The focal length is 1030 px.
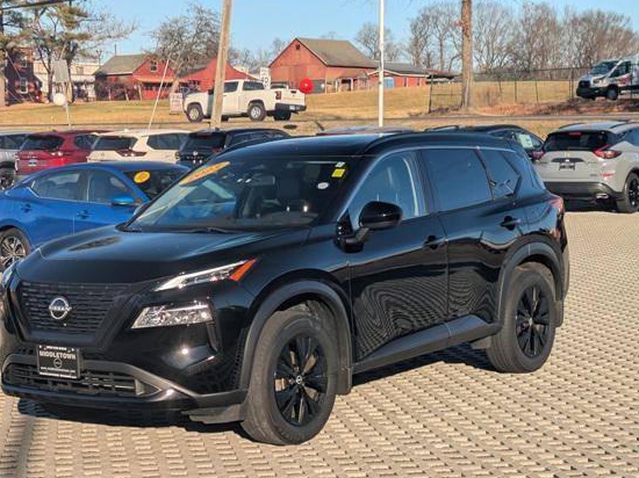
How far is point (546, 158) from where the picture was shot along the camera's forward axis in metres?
20.5

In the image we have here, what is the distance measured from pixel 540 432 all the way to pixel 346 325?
143 cm

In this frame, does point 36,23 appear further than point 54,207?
Yes

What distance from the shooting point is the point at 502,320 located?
7.65m

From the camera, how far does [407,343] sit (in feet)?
22.2

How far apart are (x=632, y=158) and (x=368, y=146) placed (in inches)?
573

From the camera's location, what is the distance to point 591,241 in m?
16.3

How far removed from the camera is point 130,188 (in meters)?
12.6

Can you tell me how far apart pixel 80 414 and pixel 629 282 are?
7653 mm

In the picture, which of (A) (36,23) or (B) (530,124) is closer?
(B) (530,124)

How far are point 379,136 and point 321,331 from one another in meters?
1.75

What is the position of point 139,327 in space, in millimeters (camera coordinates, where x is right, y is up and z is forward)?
(-973, -482, 5567)

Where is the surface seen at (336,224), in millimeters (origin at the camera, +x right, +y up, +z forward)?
(105, 91, 6432)

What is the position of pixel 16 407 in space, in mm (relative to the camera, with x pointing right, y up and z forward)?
(-2106, -1176, 7133)

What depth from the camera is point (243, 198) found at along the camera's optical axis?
694 cm

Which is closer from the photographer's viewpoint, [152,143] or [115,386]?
[115,386]

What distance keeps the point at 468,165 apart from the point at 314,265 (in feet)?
6.96

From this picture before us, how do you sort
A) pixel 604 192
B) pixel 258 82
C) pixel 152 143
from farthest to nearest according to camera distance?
1. pixel 258 82
2. pixel 152 143
3. pixel 604 192

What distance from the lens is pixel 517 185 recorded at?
26.8 feet

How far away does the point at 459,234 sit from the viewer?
23.8 ft

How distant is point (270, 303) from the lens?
227 inches

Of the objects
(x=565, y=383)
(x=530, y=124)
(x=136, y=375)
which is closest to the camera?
(x=136, y=375)

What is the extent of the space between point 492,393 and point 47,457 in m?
3.18
